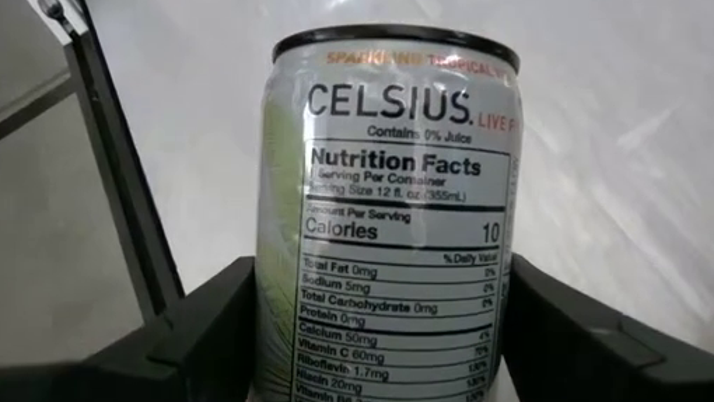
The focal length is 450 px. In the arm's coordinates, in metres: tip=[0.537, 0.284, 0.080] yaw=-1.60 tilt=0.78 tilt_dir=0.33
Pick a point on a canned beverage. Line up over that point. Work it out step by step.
Canned beverage: at (384, 231)
Where the gripper would land: (384, 279)
Gap right in the image ≈ 0.008 m
Gap up in the image ≈ 0.001 m
Image right, in the arm's axes = (cos(yaw), sin(yaw)) = (cos(-1.60), sin(-1.60)) = (-0.029, -1.000)
Image up, in the arm's axes = (-sin(yaw), cos(yaw)) = (1.000, -0.029)
Move = gap right * image right + gap up * image up = 0.008 * (-0.029, -1.000) + 0.001 * (1.000, -0.029) = (0.001, -0.008) m
Goal = tip + move = (0.537, 0.284) + (0.001, -0.008) = (0.538, 0.276) m
Length of the move = sqrt(0.001^2 + (-0.008)^2) = 0.008 m
Lined up before moving (within 0.02 m)? 0.008 < 0.02, so yes
